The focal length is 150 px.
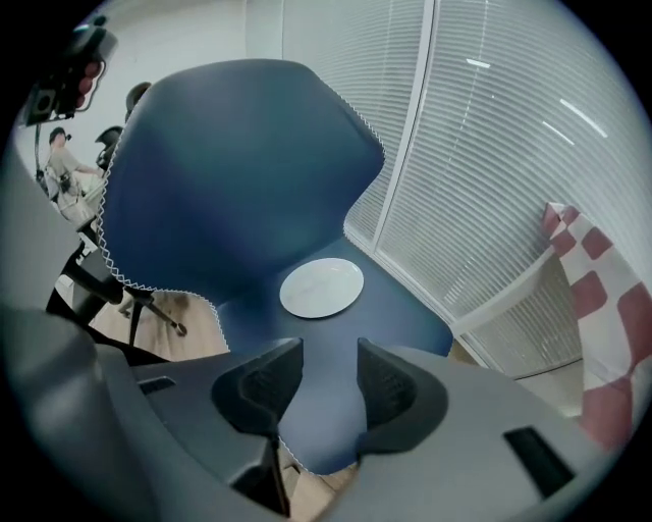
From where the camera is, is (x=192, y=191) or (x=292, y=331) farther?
(x=292, y=331)

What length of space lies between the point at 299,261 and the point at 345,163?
9.40 inches

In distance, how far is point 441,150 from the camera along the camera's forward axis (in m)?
0.400

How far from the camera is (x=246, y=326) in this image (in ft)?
0.879

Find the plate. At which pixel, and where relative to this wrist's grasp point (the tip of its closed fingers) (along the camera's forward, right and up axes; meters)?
[323, 288], offset (0.212, -0.004, -0.002)

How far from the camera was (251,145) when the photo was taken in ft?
0.578

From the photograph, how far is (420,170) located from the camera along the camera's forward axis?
50.6cm

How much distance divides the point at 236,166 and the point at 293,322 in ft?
0.900

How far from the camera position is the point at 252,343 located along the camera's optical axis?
0.250 m

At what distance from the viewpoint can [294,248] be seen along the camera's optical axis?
0.337 m

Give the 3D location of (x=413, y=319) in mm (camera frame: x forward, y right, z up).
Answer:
(287, 174, -120)

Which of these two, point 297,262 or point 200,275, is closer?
point 200,275

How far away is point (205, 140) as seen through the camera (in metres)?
0.136

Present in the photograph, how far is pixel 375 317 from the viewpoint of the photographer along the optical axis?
289 millimetres

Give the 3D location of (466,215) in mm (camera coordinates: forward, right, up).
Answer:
(439, 496, 166)

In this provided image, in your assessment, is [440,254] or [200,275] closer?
[200,275]

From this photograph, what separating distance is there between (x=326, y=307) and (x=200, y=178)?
29.1 cm

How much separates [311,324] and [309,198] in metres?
0.239
